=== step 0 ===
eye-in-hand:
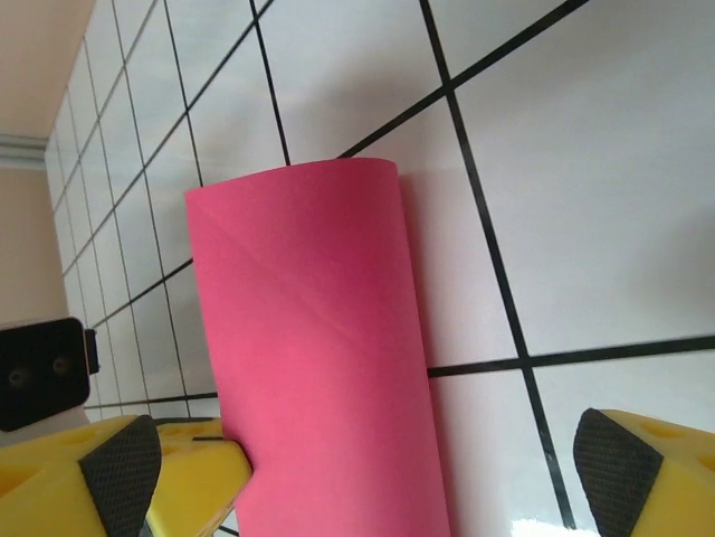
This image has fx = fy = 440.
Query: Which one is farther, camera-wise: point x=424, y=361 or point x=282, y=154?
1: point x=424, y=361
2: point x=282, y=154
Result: 2
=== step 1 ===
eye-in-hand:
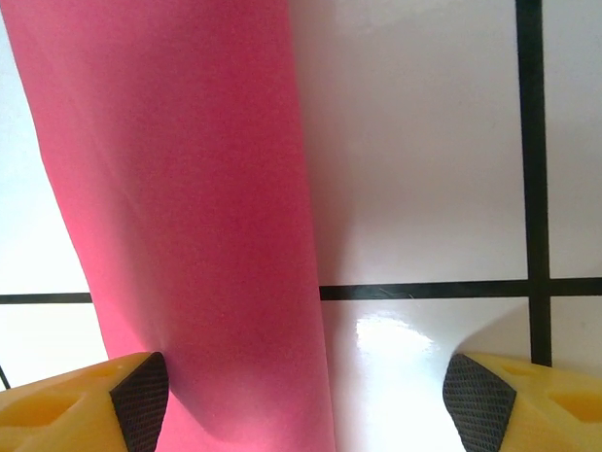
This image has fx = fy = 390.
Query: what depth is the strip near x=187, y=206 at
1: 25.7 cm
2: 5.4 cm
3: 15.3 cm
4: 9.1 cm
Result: 4
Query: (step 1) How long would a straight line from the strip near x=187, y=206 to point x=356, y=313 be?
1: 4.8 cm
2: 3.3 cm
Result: 1
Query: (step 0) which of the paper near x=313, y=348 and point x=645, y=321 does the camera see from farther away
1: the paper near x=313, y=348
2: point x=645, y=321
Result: 1
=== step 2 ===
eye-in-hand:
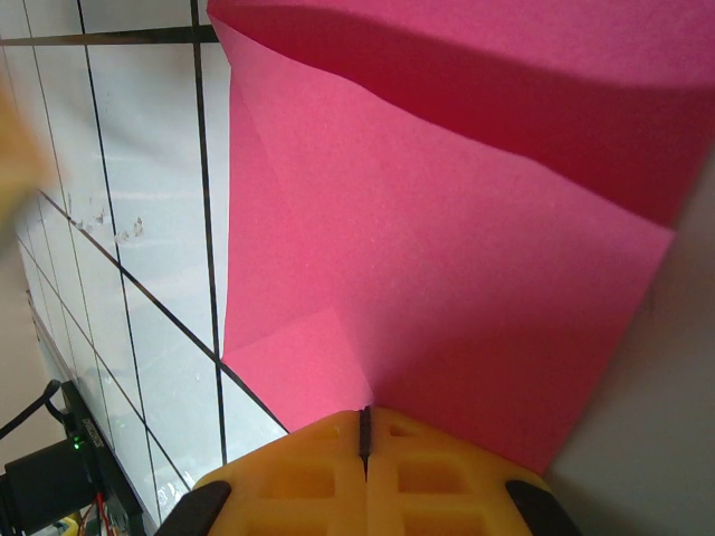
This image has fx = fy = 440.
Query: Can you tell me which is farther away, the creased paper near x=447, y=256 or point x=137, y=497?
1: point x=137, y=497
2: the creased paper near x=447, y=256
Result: 1
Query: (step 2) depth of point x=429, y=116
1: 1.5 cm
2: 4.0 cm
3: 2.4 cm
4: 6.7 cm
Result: 4
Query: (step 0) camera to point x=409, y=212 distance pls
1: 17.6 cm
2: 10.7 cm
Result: 1
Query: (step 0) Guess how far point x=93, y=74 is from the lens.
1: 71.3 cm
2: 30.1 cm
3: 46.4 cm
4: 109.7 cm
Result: 3
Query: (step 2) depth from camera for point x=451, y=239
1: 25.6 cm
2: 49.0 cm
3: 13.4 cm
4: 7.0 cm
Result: 4
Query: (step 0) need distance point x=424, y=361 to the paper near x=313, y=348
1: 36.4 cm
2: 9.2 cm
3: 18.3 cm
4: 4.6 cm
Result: 4
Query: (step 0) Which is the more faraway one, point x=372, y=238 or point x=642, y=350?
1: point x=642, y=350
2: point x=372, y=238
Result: 2
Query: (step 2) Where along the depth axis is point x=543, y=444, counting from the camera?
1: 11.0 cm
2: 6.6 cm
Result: 2
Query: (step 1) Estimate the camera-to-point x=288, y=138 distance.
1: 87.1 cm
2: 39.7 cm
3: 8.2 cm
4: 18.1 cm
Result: 3
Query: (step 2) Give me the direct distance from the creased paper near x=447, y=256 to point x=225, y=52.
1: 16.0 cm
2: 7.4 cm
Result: 2
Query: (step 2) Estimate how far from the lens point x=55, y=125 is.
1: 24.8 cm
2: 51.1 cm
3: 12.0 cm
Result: 1
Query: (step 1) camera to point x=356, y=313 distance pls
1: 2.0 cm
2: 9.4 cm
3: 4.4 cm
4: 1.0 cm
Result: 2
